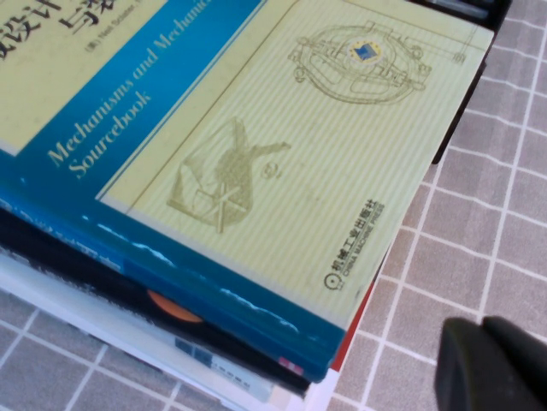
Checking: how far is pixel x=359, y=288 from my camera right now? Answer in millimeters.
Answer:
~185 mm.
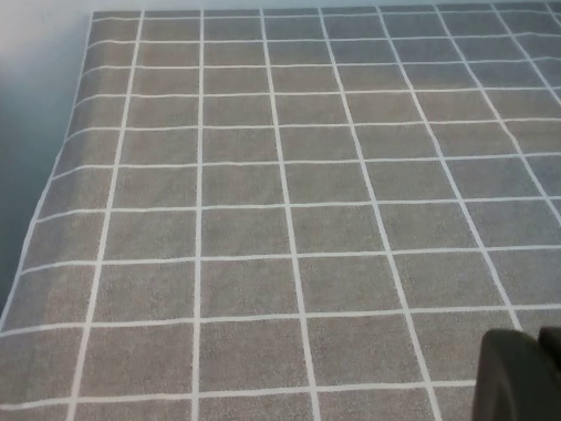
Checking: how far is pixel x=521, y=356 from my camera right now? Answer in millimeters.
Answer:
~99 mm.
